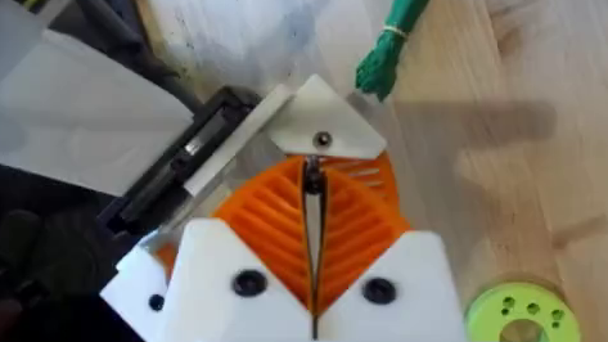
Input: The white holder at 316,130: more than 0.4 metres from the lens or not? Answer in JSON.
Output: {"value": false}
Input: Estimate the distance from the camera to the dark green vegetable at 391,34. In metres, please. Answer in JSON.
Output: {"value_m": 0.374}
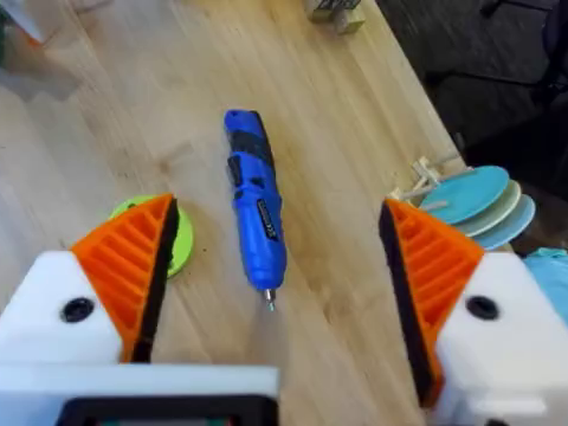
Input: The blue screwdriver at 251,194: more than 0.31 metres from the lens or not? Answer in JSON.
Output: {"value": true}
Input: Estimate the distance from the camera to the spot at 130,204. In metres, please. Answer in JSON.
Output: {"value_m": 0.441}
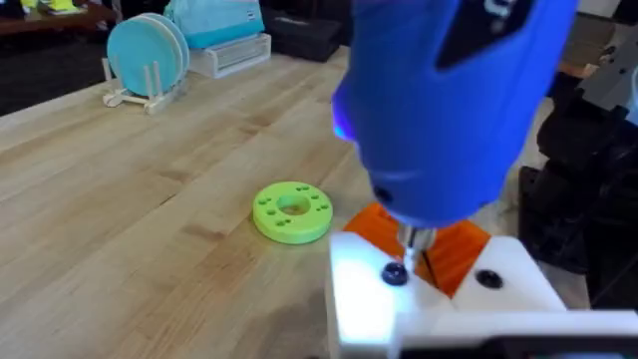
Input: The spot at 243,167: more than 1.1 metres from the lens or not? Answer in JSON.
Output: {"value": false}
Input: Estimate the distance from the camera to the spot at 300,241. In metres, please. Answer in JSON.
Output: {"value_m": 0.380}
